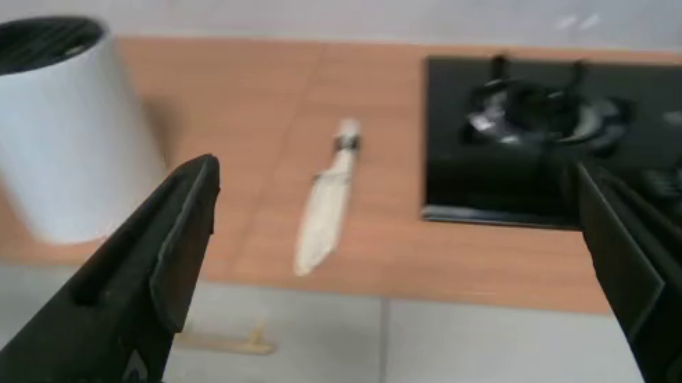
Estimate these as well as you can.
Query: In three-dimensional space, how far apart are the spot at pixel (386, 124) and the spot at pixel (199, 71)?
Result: 36.6 cm
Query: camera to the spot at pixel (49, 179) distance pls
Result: 46.2 cm
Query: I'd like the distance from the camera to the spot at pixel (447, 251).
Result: 51.6 cm
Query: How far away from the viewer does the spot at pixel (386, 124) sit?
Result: 69.1 cm
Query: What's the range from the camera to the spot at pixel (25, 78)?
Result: 39.9 cm
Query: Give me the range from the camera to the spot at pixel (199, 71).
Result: 82.4 cm
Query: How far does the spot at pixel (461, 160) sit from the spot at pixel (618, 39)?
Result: 55.6 cm
